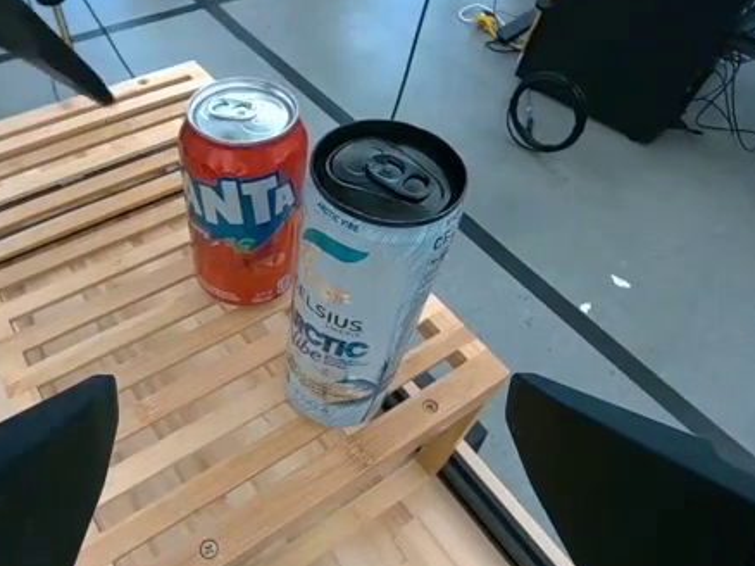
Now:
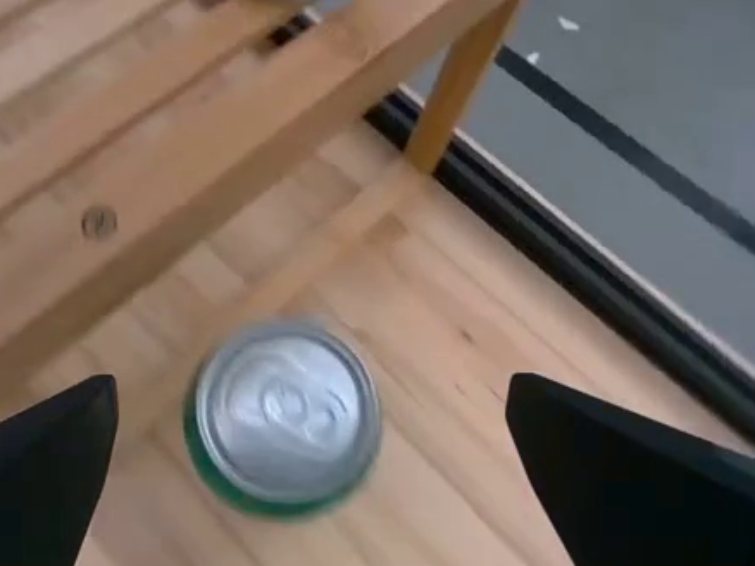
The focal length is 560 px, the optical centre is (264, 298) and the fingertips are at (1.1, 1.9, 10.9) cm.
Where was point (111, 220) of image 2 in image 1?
[216, 548]
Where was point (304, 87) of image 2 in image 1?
[326, 484]
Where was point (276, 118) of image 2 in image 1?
[307, 501]
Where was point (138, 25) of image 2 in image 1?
[240, 428]
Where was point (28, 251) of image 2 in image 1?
[169, 560]
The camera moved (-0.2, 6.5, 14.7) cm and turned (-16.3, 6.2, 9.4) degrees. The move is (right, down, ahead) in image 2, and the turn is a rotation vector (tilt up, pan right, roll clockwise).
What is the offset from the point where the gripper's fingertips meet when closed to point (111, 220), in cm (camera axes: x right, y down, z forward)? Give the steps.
Same point in image 1: (216, 548)
Lens distortion: small
Without the rotation = (216, 548) rotated by (16.3, -6.2, -9.4) degrees = (187, 385)
Shift in y = 385 - 220 = 165 px
Pixels from centre = 385 - 298 = 87 px
Depth = (focal length * move down - pixels from centre * move ahead) / shift = (560 * 6.5 - 87 * 14.7) / 165 = (3640 - 1278.9) / 165 = 2361.1 / 165 = 14.3 cm
Right of the camera = (x - centre x) * depth / focal length = (111 - 264) * 14.3 / 560 = -3.9 cm
Down from the camera = (y - centre y) * depth / focal length = (220 - 298) * 14.3 / 560 = -2.0 cm
From the fingertips = (right, down, depth) - fingertips = (-3.9, -2.0, 14.3) - (1.1, 1.9, 10.9) = (-5.0, -3.9, 3.4) cm
Between the fingers? no
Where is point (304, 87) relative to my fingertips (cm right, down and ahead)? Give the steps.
Same point in image 1: (326, 484)
Lens distortion: small
Without the rotation = (326, 484) rotated by (16.3, -6.2, -9.4) degrees = (279, 311)
Shift in y = 311 - 87 = 224 px
Pixels from centre = 311 - 298 = 13 px
Depth = (focal length * move down - pixels from centre * move ahead) / shift = (560 * 6.5 - 13 * 14.7) / 224 = (3640 - 191.1) / 224 = 3448.9 / 224 = 15.4 cm
Right of the camera = (x - centre x) * depth / focal length = (304 - 264) * 15.4 / 560 = 1.1 cm
Down from the camera = (y - centre y) * depth / focal length = (87 - 298) * 15.4 / 560 = -5.8 cm
From the fingertips = (right, down, depth) - fingertips = (1.1, -5.8, 15.4) - (1.1, 1.9, 10.9) = (0.0, -7.7, 4.5) cm
Between the fingers? no
